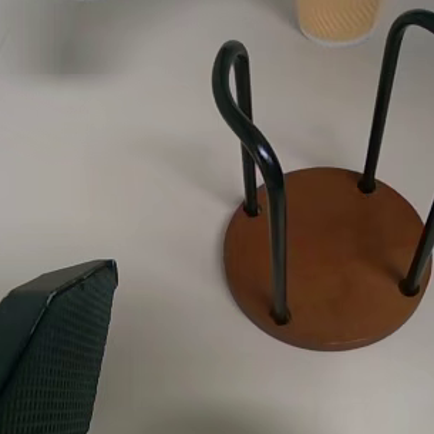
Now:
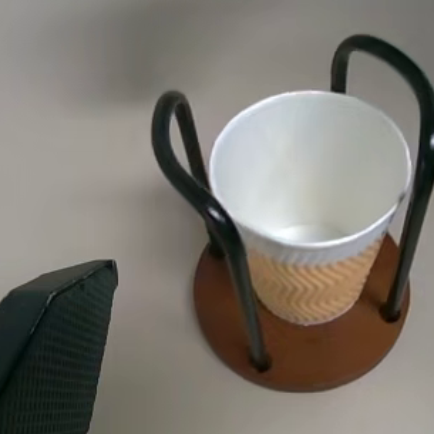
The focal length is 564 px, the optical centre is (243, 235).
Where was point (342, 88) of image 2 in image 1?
[392, 66]
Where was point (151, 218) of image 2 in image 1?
[192, 173]
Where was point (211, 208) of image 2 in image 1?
[261, 148]
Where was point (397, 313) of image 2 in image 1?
[416, 288]
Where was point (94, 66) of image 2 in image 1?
[154, 26]
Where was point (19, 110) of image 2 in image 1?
[78, 59]
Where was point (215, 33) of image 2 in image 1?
[274, 9]
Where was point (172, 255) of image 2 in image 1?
[208, 209]
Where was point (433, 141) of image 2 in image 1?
out of view
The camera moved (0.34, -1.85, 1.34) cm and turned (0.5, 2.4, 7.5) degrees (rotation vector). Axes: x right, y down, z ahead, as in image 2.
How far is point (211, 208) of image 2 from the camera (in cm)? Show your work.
Match in image 1: (261, 148)
Lens distortion: small
Without the rotation = (261, 148) rotated by (-0.5, -2.4, -7.5) degrees = (226, 153)
Disparity in y = 153 - 208 = -55 px
Pixels from centre = 153 - 235 = -82 px
Depth = (focal length × move down - pixels from centre × move ahead) / disparity = (564 × (-1.85) - (-82) × 1.34) / (-55) = (-1043.4 - (-109.88)) / (-55) = -933.52 / (-55) = 17.0 cm
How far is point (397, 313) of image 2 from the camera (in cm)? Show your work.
Match in image 1: (416, 288)
Lens distortion: small
Without the rotation = (416, 288) rotated by (-0.5, -2.4, -7.5) degrees = (396, 271)
Disparity in y = 271 - 313 = -42 px
Pixels from centre = 271 - 235 = 36 px
Depth = (focal length × move down - pixels from centre × move ahead) / disparity = (564 × (-1.85) - 36 × 1.34) / (-42) = (-1043.4 - 48.24) / (-42) = -1091.64 / (-42) = 26.0 cm
